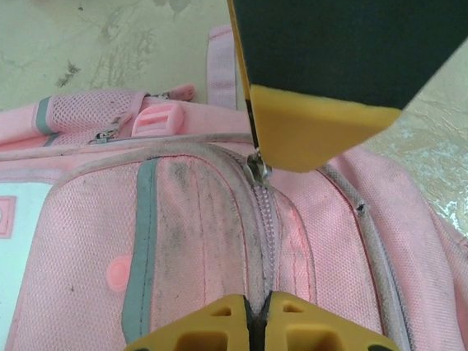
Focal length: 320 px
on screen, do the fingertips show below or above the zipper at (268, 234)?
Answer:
below
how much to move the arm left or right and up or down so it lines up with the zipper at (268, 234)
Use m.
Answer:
0.004 right; 0.016 up
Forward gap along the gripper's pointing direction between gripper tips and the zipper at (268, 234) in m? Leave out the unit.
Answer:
0.014
